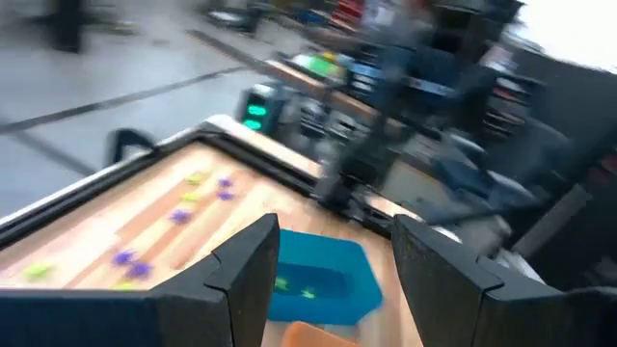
- range offset pixel (148, 188) behind pixel (520, 114): 10.2 in.
- farther item, pixel (317, 238) vs pixel (505, 162): Pixel (505, 162).
- lens-to-pixel (419, 187) distance: 129.3 in.
- true distance pixel (419, 58) to pixel (442, 47): 0.9 in.
- pixel (442, 47) depth estimate: 12.4 in.
- line length pixel (520, 114) to pixel (148, 188): 21.9 in.
- pixel (419, 58) distance to camera: 12.7 in.
- 3D dist pixel (317, 238) to pixel (419, 187): 117.4 in.
